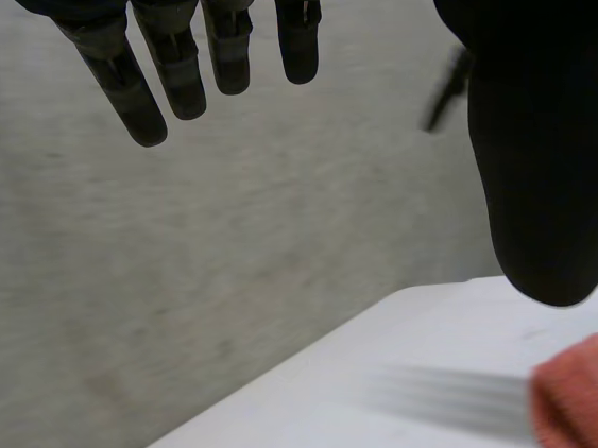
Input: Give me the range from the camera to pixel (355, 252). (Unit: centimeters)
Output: 88.1 centimeters
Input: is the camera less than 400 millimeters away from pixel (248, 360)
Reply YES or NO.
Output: NO
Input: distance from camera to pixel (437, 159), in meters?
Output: 1.115 meters
